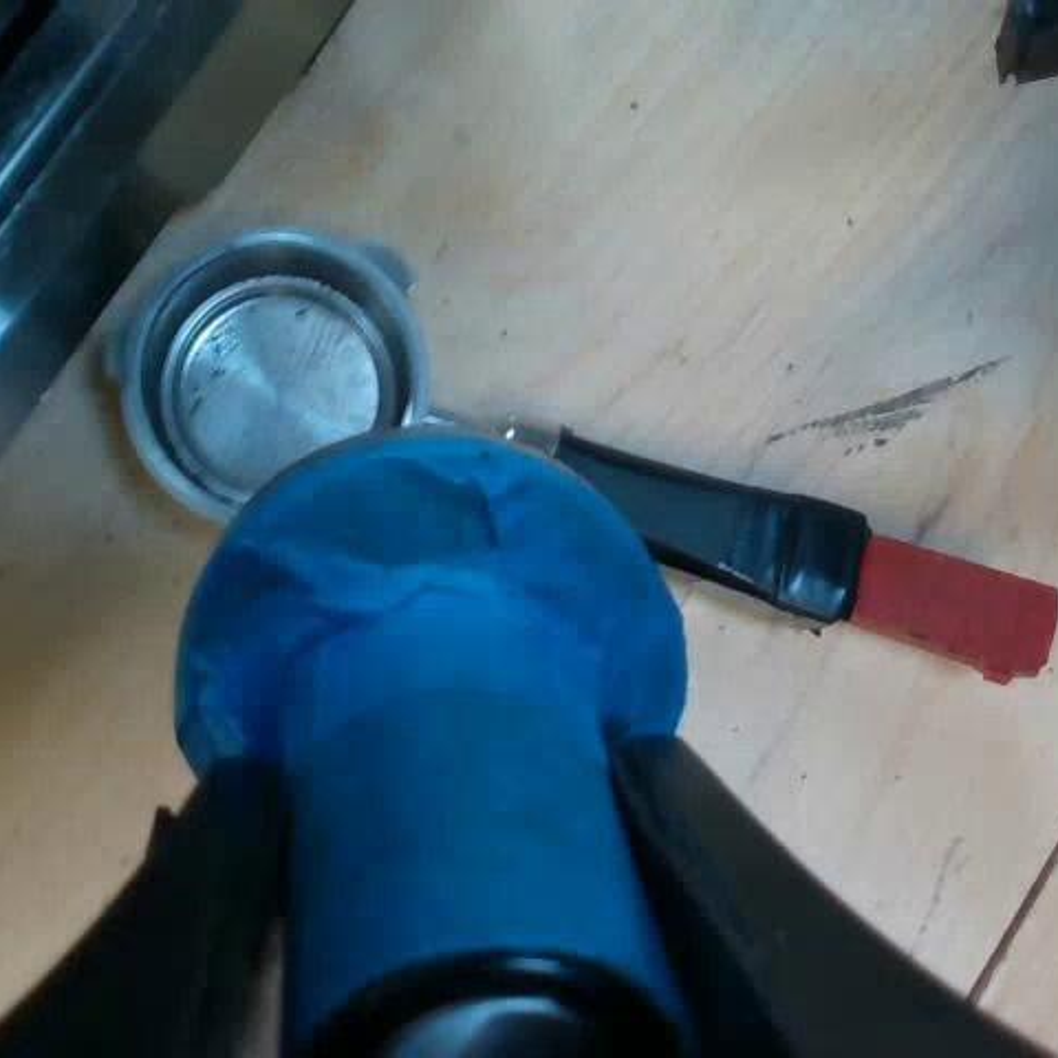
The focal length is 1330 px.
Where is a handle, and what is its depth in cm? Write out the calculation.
Position in the image: (787, 549)
Edges: (690, 572), (716, 478)
Apparent span = √((716 − 690)² + (572 − 478)²) = 98 px
Real span ≈ 2.1 cm
Depth = focal length × real span ÷ apparent span = 1330 × 2.1 ÷ 98 = 28.5 cm
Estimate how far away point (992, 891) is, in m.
0.316
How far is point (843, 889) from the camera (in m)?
0.311
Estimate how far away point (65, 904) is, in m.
0.283
